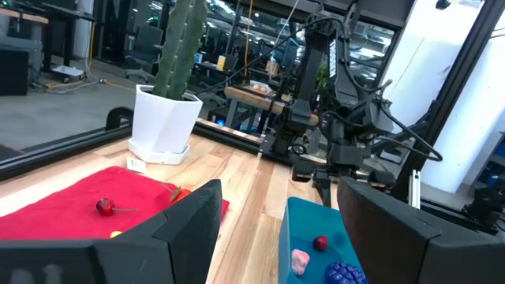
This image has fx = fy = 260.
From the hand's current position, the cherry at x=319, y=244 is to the right.
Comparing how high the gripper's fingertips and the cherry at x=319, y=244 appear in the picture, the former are higher.
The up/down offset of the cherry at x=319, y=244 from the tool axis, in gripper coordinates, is 24.1 centimetres down.
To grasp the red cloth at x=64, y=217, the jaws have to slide left.
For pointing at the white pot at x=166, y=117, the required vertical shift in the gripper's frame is down.
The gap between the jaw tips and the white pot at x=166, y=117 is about 44.1 centimetres.
